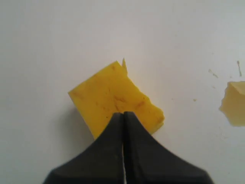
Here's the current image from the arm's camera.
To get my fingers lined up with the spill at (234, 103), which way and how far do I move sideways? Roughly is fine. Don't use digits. right by eighteen centimetres
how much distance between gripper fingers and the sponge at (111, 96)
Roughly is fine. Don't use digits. seventeen centimetres
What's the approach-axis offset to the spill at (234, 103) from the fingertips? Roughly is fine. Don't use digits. eighteen centimetres
